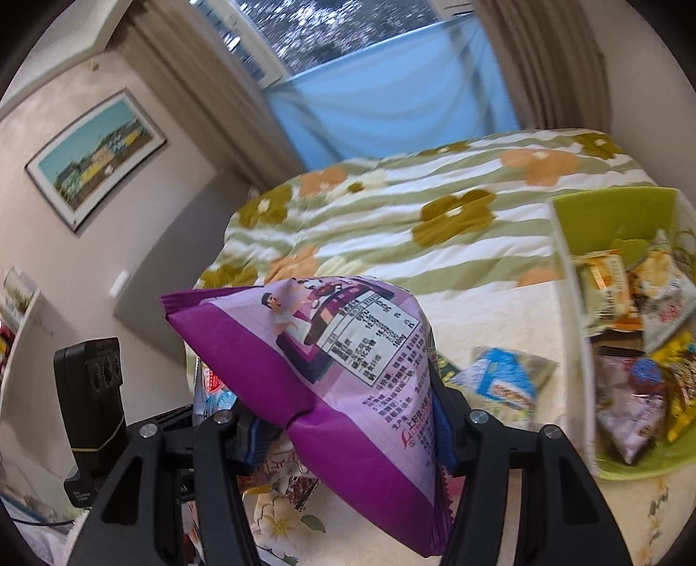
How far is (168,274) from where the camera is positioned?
1042mm

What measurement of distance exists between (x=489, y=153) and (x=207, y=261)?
1337mm

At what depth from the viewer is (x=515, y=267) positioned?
53.6 cm

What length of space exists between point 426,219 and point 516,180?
0.34 meters

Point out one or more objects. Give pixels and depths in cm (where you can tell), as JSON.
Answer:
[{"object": "blue snack packet", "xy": [505, 379], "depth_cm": 20.6}, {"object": "blue sheet", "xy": [383, 105], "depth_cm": 114.6}, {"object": "green-striped flowered quilt", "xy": [435, 205], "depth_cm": 78.8}, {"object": "green bin", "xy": [609, 209]}]

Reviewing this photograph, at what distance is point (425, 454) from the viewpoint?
75 millimetres

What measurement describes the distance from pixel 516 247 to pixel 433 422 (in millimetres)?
629

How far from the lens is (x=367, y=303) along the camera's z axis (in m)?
0.10

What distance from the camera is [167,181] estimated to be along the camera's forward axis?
1.12 meters

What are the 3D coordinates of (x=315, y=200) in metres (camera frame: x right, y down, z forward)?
(-0.158, -0.436, 1.146)

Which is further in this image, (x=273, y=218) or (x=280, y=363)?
(x=273, y=218)

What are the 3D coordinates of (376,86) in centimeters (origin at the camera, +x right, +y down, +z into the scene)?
(13.9, -109.0, 106.2)

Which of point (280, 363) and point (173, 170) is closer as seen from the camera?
point (280, 363)

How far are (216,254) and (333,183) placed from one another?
68.7cm

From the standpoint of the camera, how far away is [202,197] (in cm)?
123.9

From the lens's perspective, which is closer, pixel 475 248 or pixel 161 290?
pixel 475 248

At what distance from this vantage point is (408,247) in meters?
0.76

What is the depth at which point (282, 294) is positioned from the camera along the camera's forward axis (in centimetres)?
8.7
